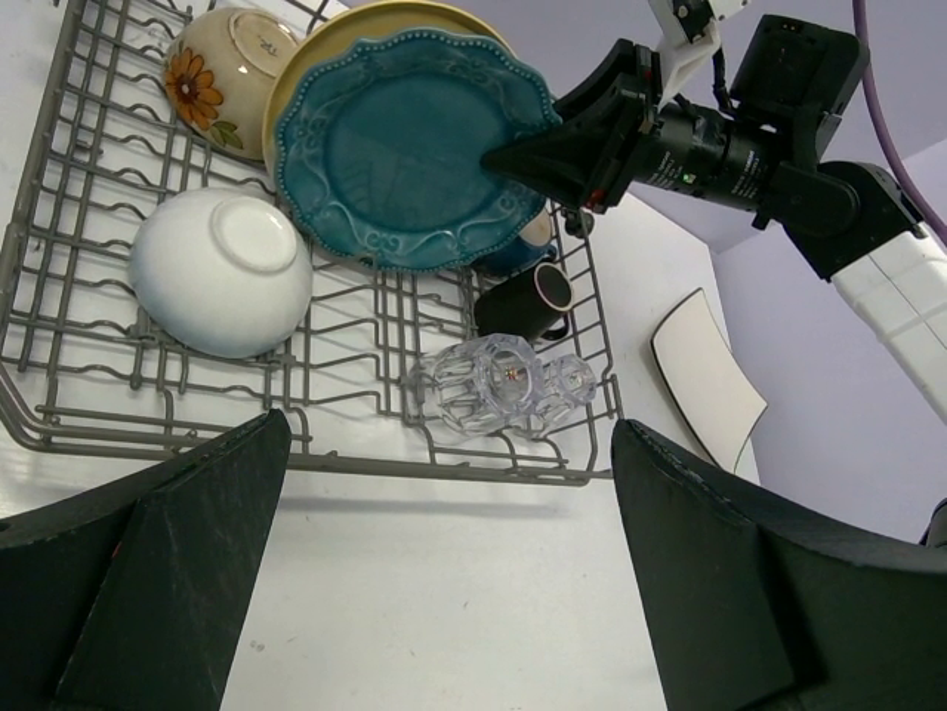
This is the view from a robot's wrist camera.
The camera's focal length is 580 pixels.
**In the wrist camera image, does the flowered bowl @ <228, 55> need to be moved right or left to be at the teal scalloped plate @ <386, 126>?**
Right

**what side of the white bowl @ <222, 267> is the gripper on, horizontally speaking, in this image?**
Right

**Determine whether a 0.4 m forward translation of the gripper moves the fingertips beyond the point level with the teal scalloped plate @ <386, 126>. Answer yes or no.**
Yes

**If the teal scalloped plate @ <386, 126> were slid to the white bowl @ <222, 267>, which way would it move in the image, down or up?**
Down

**To put the white bowl @ <222, 267> at the flowered bowl @ <228, 55>, which way in the frame must it move? Answer with up or down.**
Up

